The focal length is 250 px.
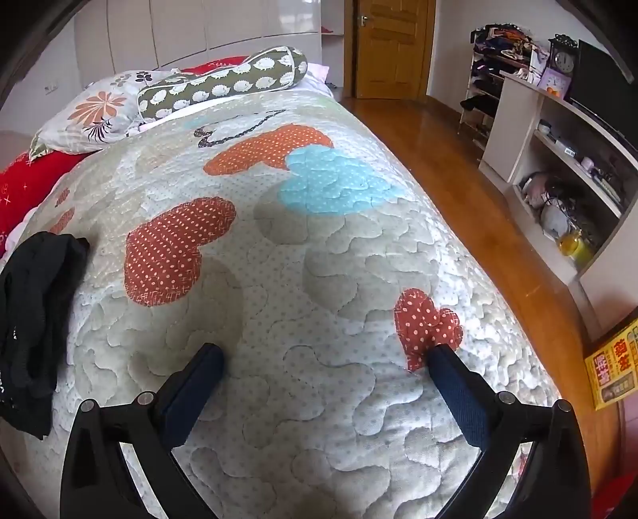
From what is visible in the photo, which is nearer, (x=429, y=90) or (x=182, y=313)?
(x=182, y=313)

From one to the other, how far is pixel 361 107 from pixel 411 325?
2.192m

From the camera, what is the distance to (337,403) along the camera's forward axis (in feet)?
0.298

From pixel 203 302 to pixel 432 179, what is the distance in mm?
1257

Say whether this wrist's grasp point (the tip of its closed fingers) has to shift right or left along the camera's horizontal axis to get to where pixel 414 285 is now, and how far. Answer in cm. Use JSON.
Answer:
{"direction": "right", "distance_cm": 4.6}

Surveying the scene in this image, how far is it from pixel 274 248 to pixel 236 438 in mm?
97

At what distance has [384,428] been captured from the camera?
0.085 meters

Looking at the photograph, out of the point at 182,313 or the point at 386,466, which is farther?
the point at 182,313

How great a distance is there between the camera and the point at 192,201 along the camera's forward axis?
157 millimetres

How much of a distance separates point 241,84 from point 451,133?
173.4cm

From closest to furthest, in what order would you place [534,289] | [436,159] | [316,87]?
[316,87] < [534,289] < [436,159]

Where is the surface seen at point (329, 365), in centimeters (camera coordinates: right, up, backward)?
(0.2, -3.8, -10.0)

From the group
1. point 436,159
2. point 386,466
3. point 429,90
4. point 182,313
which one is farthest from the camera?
point 429,90

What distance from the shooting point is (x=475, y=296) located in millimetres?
137

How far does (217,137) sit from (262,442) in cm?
27.7

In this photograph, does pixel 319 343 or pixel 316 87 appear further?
pixel 316 87

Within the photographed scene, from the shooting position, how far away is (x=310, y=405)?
3.55 inches

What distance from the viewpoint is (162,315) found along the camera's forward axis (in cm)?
11.0

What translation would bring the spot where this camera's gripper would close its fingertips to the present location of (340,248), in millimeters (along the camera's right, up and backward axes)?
(7, 51, -6)

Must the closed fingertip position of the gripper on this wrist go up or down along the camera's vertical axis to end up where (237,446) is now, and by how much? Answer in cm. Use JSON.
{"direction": "down", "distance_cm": 3.3}

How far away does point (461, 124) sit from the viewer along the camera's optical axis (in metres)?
1.536

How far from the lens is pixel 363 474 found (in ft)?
0.239

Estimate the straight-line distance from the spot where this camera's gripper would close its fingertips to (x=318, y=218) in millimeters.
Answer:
73

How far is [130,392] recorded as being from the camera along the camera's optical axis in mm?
87

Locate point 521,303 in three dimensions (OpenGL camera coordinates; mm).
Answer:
(724, -103, -696)

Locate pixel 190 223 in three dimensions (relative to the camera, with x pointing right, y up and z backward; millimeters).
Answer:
(-90, 34, -145)

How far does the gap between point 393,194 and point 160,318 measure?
0.172m
